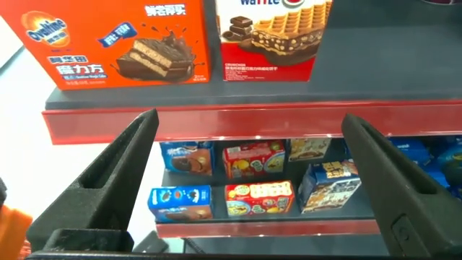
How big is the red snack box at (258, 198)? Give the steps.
Actual size ~ 14.4 cm
Opposite edges: (226, 201), (294, 196)
Apparent size = sqrt((294 - 226)**2 + (201 - 196)**2) = 68 px
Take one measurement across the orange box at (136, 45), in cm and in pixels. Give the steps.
Actual size ~ 16.5 cm
Opposite edges: (24, 45), (206, 45)
Apparent size = 206 - 24 = 182 px
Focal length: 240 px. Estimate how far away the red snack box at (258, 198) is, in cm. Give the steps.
Distance from the camera = focal length * actual size / apparent size = 240 * 14.4 / 68 = 50.8 cm
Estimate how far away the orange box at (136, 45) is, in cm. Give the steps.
Distance from the camera = focal length * actual size / apparent size = 240 * 16.5 / 182 = 21.8 cm
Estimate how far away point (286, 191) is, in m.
0.51
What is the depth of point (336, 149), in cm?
62.0
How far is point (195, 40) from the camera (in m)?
0.21
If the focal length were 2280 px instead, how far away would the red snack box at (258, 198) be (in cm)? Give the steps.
Distance from the camera = focal length * actual size / apparent size = 2280 * 14.4 / 68 = 482.8 cm
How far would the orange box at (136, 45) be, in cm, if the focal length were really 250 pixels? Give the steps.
Distance from the camera = focal length * actual size / apparent size = 250 * 16.5 / 182 = 22.7 cm
